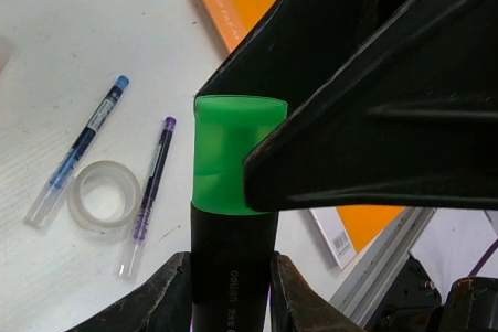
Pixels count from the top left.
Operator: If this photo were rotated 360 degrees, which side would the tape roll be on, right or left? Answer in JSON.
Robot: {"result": "left"}
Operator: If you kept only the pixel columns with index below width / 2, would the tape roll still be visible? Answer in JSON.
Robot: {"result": "yes"}
